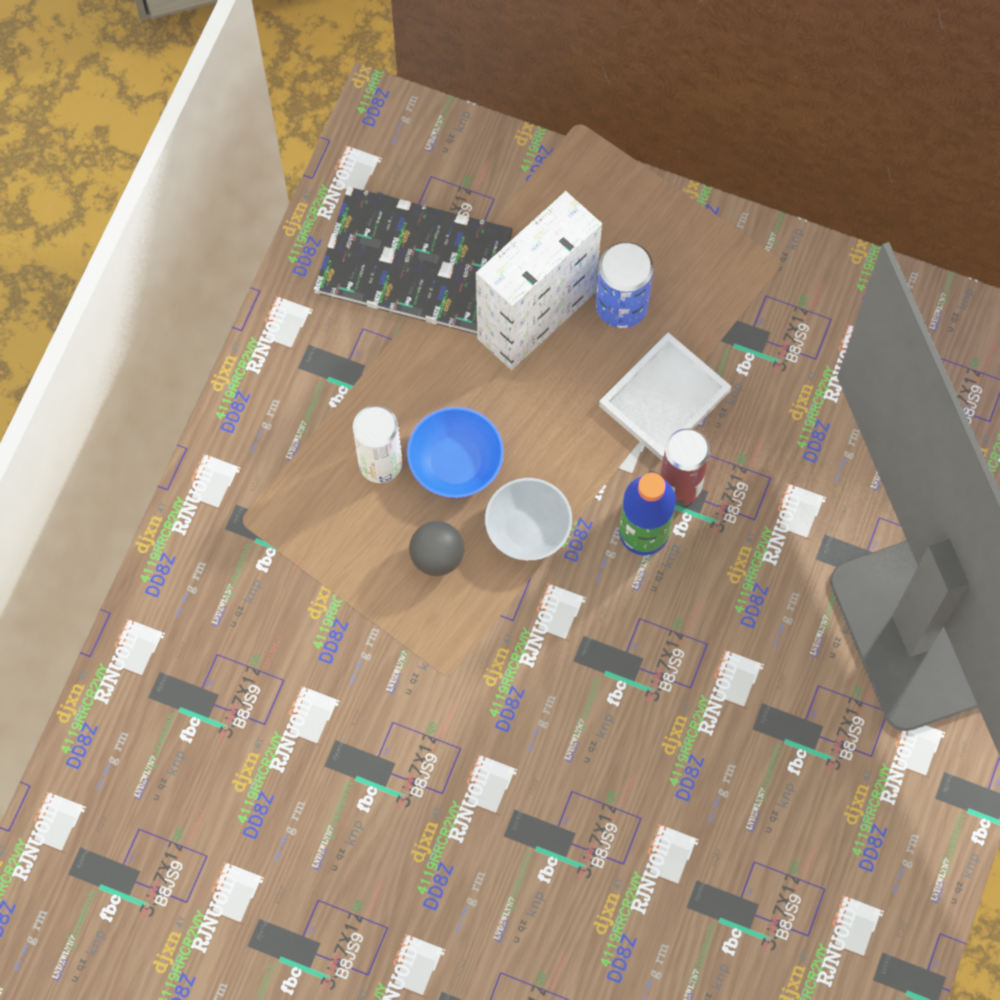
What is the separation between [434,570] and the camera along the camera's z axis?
9.712 ft

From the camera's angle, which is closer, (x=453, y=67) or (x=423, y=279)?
(x=423, y=279)

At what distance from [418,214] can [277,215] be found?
2.087 ft

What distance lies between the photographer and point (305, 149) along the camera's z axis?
417.6cm

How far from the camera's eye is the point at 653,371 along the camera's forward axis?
3089mm

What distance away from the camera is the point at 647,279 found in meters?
3.003

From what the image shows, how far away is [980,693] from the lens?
110.76 inches

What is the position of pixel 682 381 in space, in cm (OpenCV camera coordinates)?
(22.7, -14.7, 308.5)

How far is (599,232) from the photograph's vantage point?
116.42 inches

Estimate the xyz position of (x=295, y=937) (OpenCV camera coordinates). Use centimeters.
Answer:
(-23.6, 50.5, 286.3)

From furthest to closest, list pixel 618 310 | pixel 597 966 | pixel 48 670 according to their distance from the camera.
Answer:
pixel 48 670 > pixel 618 310 > pixel 597 966

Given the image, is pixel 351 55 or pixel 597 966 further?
pixel 351 55

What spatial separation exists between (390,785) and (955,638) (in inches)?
26.75

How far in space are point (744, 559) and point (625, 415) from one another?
23.4 cm

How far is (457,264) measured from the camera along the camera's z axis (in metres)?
3.128

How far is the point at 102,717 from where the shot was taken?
2.949 m

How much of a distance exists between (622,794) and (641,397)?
0.501 meters

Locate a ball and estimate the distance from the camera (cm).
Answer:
(436,548), 294.8 cm

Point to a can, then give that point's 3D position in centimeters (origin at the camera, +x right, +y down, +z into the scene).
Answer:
(685, 464), at (21.8, -4.2, 291.0)
